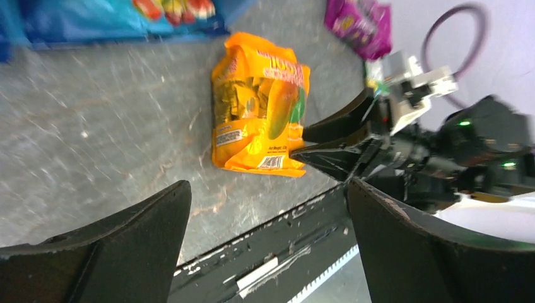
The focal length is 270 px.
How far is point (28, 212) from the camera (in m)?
0.230
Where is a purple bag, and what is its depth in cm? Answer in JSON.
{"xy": [357, 18], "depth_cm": 53.0}
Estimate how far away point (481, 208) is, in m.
0.677
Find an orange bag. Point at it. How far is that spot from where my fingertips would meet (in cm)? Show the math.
Where the fingertips would meet: at (268, 186), depth ≈ 14.9 cm
Orange bag: at (260, 84), depth ≈ 31.9 cm
Ahead = object depth − fingertip depth = 31.9 − 14.9 = 17.0 cm
Right of the fingertips ≈ -1.1 cm
Down from the fingertips ≈ -9.7 cm
Distance = √(ahead² + right² + down²) = √(17.0² + (-1.1)² + (-9.7)²) = 19.6 cm
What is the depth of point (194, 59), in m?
0.354
